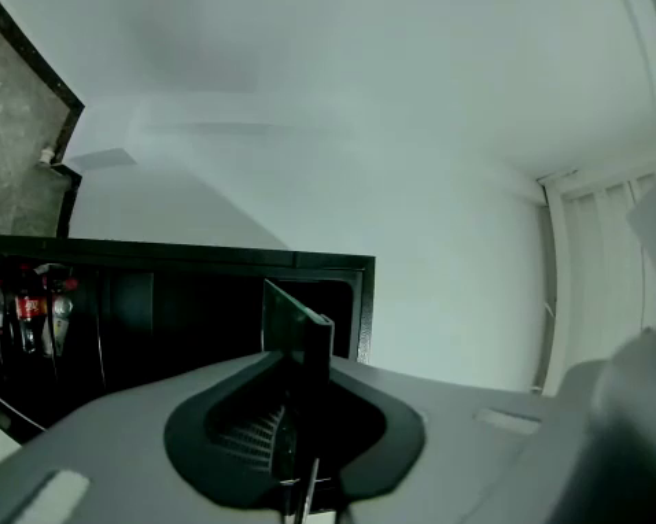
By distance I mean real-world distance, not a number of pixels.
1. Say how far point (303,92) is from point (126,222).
79.7 cm
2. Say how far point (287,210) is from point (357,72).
55.8 cm
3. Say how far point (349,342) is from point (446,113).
96.8 cm
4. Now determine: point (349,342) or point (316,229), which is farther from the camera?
point (316,229)
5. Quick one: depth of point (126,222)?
50.1 cm
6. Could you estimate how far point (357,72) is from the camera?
56.9 cm
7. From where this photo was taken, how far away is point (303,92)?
63.1 cm
